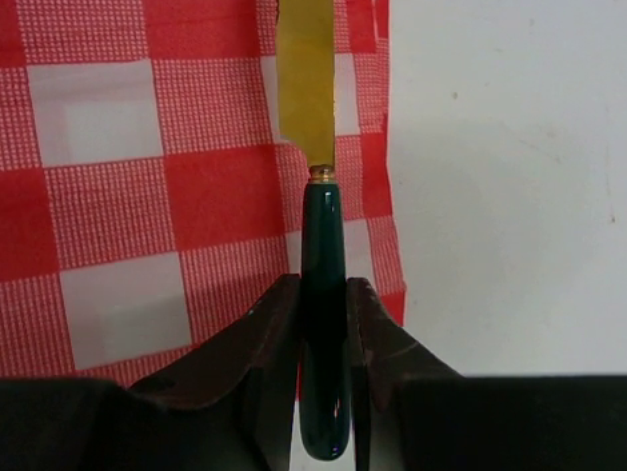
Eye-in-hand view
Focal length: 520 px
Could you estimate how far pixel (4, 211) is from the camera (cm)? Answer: 14.2
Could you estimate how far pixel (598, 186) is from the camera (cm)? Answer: 25.9
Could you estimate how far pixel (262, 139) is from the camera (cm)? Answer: 16.5
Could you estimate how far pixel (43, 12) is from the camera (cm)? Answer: 14.1
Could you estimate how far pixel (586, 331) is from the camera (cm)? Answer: 27.0
